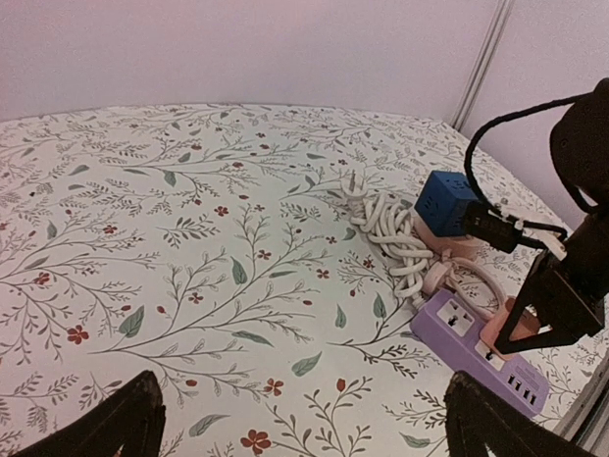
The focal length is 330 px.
If I'm looking through this camera, how far away is pixel <338, 268>? I need it in cm. 35.0 cm
The plug located at <493, 330> is how far from the camera? I need it in cm. 26.0 cm
Find the distance between pixel <435, 309> and the camera. I need it in cm. 29.1 cm
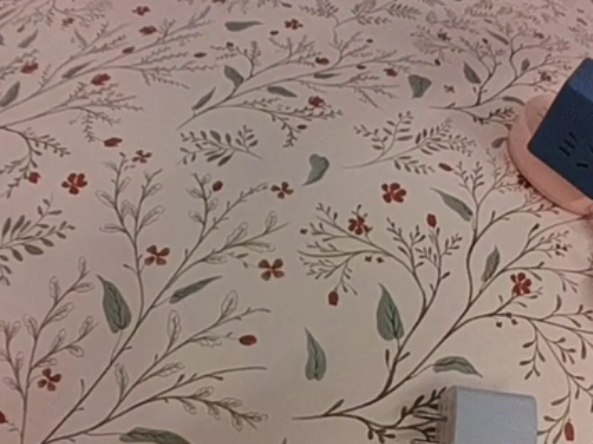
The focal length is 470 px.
If I'm looking through this camera, how far away is pixel <322, 14>? I need it in cm. 41.1 cm
Pixel <219, 39> is how far from the camera? I need it in cm. 37.2 cm
Find the distance between the plug located at <488, 436> and the camera. I need it in cm. 17.7 cm
